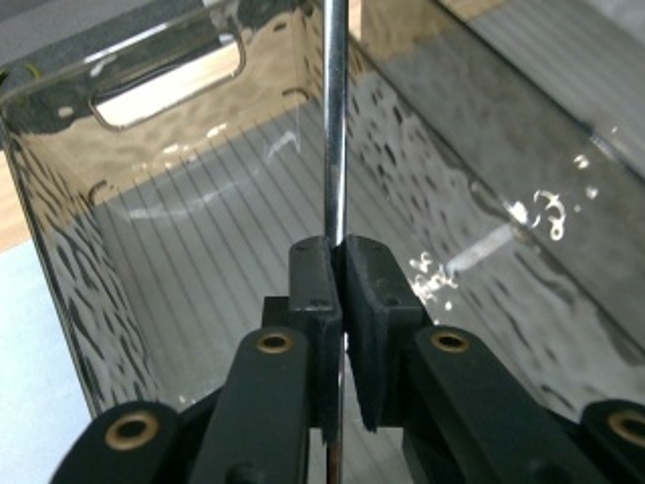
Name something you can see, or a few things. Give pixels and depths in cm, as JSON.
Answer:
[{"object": "metal chopstick", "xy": [335, 122], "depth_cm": 8.7}]

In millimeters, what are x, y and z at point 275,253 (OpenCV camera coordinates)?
(-25, 6, 231)

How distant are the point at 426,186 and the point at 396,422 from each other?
136 mm

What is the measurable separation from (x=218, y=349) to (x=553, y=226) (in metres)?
0.167

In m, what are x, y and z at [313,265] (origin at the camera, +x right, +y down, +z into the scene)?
(-0.002, 0.005, 0.091)

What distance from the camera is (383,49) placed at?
0.263 meters

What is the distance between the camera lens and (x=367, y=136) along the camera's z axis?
0.228 m

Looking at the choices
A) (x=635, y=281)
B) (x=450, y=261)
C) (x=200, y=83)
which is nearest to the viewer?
(x=635, y=281)

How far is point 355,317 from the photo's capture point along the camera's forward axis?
89mm

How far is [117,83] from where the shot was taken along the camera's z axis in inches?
8.53

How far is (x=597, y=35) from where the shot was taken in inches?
11.39

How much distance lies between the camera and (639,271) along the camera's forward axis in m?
0.175

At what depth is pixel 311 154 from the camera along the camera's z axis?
0.258 m

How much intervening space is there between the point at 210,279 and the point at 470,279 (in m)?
0.128

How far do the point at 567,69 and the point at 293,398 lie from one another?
0.298 m

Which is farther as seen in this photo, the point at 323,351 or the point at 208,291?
the point at 208,291

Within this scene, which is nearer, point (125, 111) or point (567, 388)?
point (567, 388)

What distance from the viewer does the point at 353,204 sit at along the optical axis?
0.797 ft
